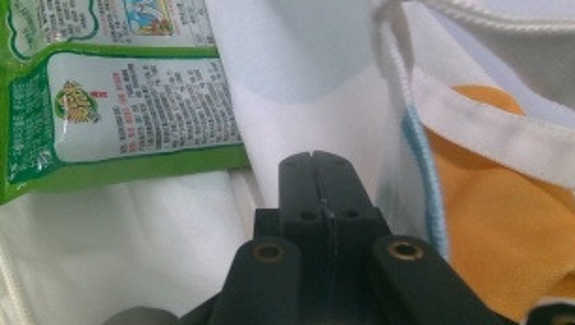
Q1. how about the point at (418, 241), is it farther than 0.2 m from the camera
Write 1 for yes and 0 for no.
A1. 0

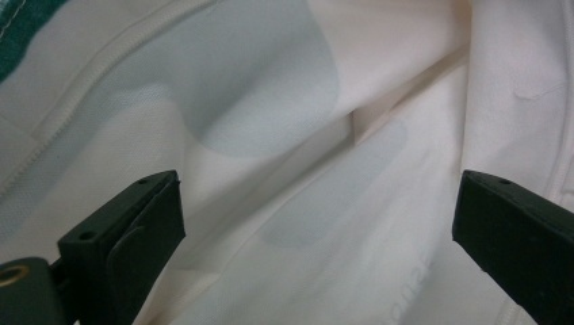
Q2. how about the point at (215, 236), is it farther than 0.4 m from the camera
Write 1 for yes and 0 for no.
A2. 0

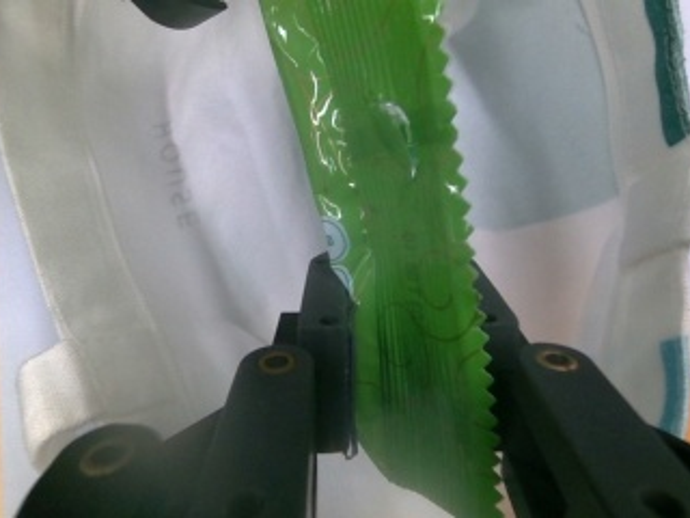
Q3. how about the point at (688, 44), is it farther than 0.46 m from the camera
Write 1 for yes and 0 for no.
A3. 0

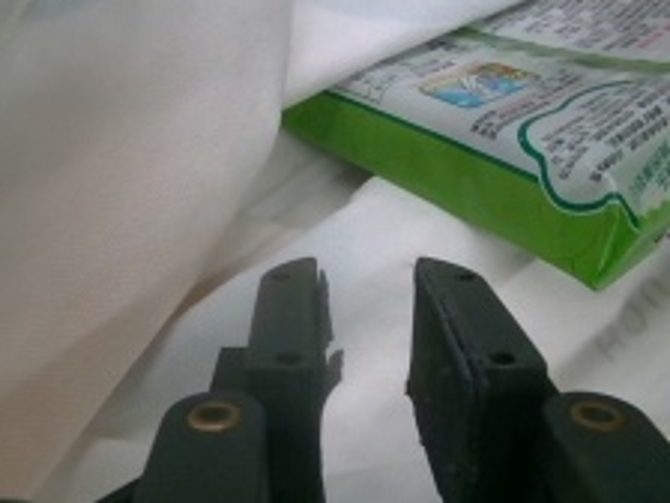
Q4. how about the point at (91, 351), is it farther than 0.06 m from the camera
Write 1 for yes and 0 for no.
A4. 1

